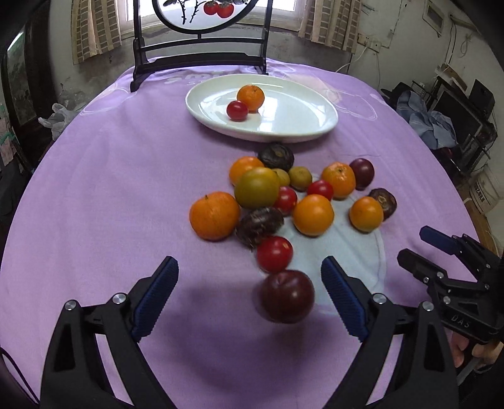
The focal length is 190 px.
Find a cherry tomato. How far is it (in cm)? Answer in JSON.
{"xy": [275, 252], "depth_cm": 14.2}
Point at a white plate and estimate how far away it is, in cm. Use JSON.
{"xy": [294, 112], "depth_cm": 30.9}
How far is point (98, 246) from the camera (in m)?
0.15
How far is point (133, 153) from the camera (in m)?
0.22
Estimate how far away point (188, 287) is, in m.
0.14
